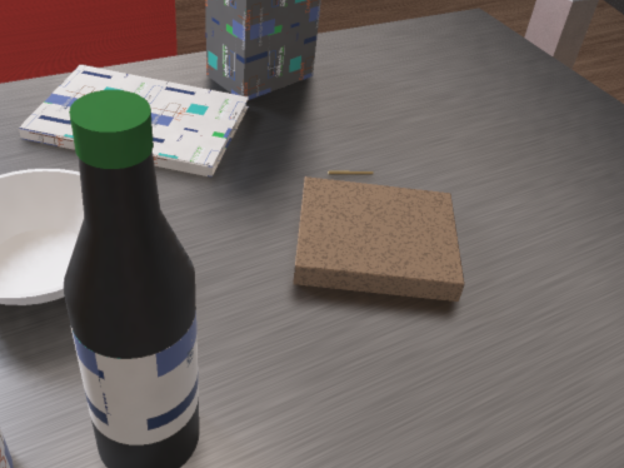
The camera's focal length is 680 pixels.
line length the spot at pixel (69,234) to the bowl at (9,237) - 4.3 cm
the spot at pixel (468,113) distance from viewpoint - 73.0 cm
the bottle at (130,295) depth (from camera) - 29.7 cm
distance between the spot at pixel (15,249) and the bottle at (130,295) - 26.0 cm
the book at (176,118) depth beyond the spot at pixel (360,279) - 13.7 cm
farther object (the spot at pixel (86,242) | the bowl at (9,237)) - the bowl at (9,237)
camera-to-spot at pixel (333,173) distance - 62.4 cm
